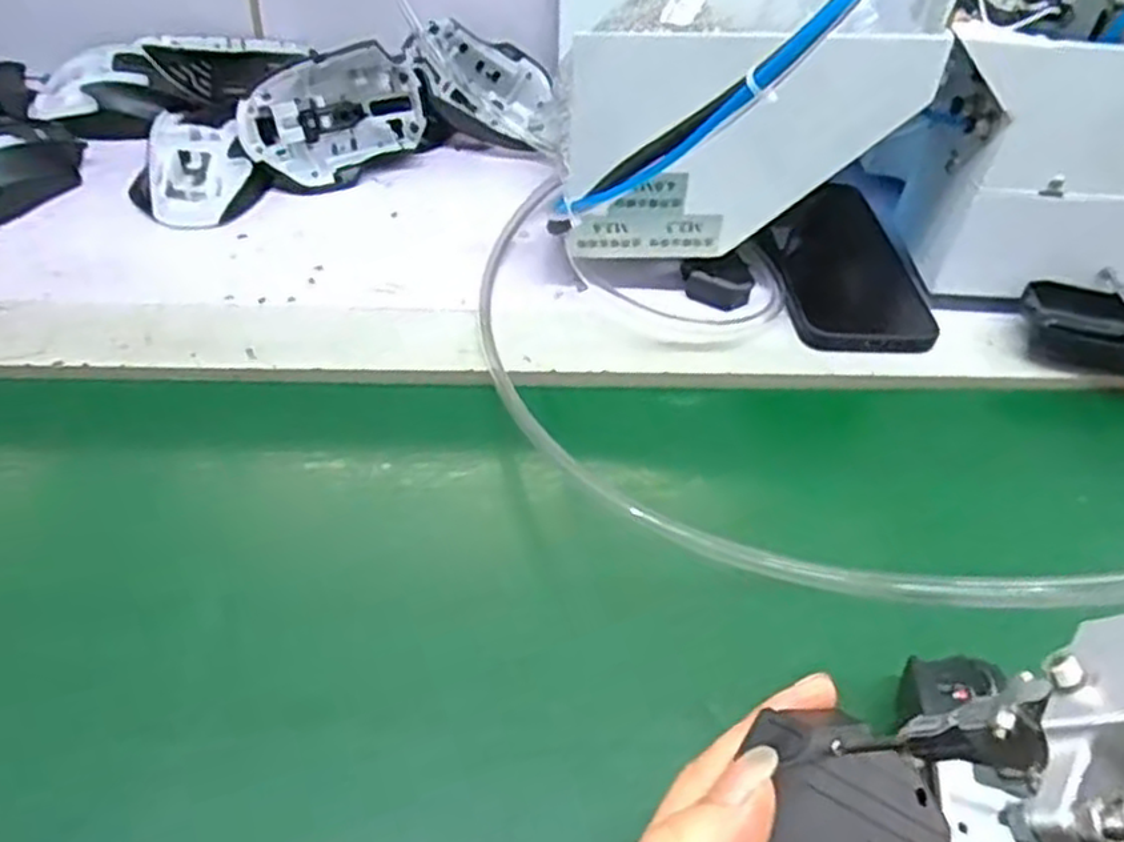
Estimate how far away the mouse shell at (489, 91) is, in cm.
58.9
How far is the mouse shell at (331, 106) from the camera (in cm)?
54.4
